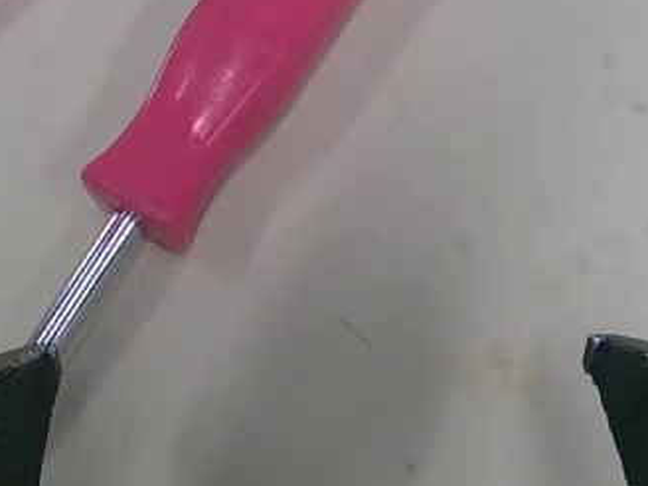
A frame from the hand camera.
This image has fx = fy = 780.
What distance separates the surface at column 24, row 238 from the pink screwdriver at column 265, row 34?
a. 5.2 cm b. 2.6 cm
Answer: a
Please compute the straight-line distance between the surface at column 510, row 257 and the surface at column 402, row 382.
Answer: 2.9 cm
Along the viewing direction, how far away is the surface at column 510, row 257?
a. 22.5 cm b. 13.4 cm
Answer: b
